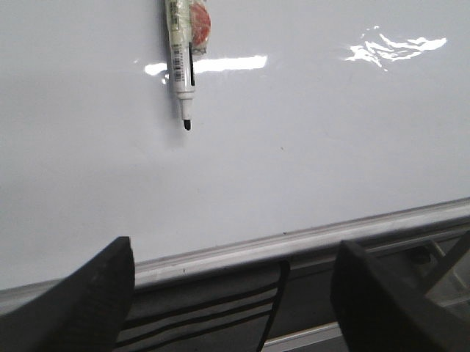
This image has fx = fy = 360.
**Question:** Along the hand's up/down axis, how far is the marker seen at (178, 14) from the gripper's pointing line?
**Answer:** 7.8 centimeters up

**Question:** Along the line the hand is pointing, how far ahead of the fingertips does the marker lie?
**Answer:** 15.4 centimeters

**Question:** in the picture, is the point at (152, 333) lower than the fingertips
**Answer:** yes

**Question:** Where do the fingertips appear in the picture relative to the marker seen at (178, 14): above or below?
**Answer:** below

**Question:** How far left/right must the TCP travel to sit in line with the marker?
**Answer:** 3.4 centimeters left

